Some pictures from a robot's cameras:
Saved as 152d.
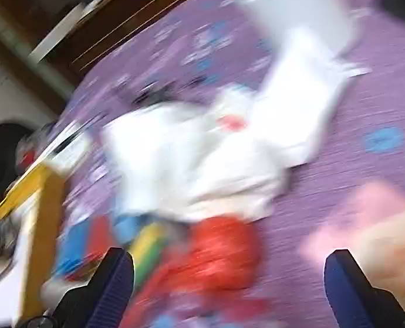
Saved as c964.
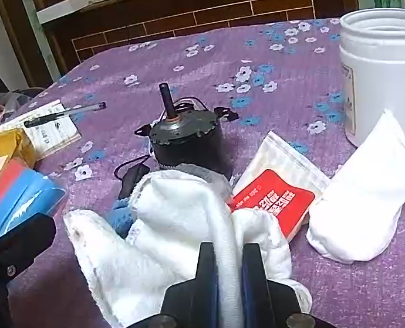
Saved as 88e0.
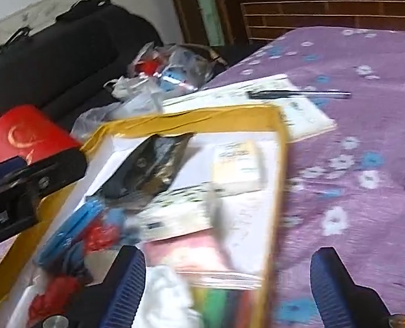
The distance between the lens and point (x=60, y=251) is 28 cm.
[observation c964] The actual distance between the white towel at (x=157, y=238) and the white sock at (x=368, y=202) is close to 13 cm.
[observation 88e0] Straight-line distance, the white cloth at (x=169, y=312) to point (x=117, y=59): 130 cm.
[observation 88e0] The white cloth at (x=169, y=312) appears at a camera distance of 19 cm.
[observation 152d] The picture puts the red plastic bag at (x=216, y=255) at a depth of 20 cm.
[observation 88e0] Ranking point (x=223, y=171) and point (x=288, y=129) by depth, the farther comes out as point (x=288, y=129).
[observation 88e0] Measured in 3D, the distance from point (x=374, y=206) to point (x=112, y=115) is 91 cm.
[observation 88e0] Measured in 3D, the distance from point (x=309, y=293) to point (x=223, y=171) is 15 cm.
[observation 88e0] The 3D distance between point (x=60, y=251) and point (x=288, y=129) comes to 28 cm.
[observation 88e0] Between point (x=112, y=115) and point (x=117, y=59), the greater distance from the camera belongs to point (x=117, y=59).
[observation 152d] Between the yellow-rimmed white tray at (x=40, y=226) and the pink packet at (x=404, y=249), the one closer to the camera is the pink packet.
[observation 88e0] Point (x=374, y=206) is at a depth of 28 cm.
